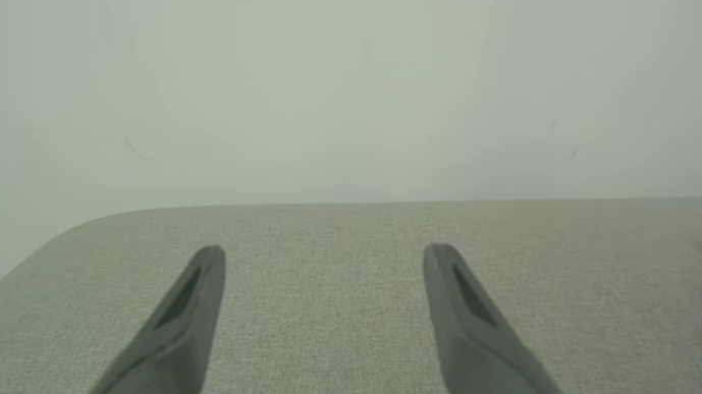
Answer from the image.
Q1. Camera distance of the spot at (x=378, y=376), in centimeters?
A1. 27.0 centimeters, roughly.

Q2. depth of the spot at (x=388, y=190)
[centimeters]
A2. Roughly 67.5 centimeters from the viewpoint.

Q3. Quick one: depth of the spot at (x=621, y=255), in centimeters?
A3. Looks like 38.6 centimeters.

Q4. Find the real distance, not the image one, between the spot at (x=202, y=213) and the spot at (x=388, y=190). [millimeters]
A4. That's roughly 270 millimeters.

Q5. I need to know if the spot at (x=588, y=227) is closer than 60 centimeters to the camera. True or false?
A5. True.

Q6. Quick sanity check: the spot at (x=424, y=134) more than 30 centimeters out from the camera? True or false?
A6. True.

